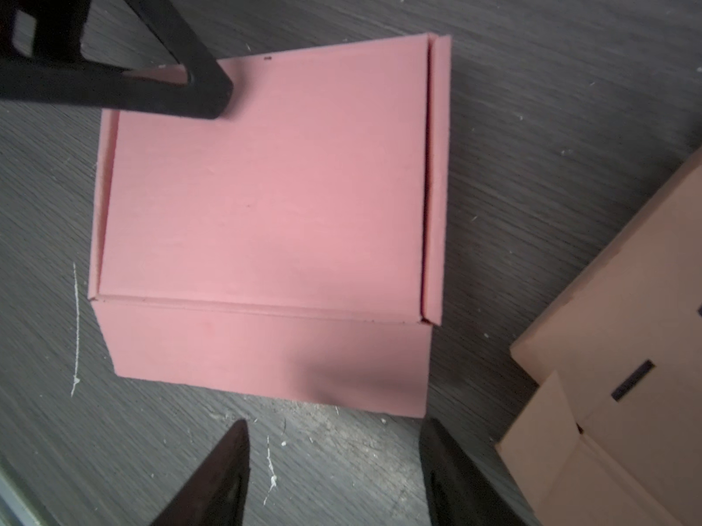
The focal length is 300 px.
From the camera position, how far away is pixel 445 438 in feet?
0.267

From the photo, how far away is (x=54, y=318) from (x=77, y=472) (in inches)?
3.62

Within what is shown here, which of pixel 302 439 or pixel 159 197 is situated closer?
pixel 159 197

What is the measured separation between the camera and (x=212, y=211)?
12.2 centimetres

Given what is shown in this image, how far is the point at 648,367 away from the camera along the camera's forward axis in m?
0.126

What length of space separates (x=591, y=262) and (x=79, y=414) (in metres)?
0.291

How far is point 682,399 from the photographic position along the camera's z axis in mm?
123

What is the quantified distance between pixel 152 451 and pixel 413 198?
0.193 m

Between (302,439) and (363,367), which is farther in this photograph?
(302,439)

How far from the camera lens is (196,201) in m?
0.124

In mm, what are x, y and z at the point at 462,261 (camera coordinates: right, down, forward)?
(52, -1, 143)

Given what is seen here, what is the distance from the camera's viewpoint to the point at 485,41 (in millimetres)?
150

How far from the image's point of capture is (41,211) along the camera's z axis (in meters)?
0.194

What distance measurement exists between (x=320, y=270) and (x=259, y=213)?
0.111 feet

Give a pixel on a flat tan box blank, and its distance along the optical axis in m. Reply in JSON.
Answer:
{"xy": [664, 340], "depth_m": 0.126}

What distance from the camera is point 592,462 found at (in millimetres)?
126

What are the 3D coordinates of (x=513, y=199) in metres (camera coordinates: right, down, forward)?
(0.076, -0.028, 0.141)
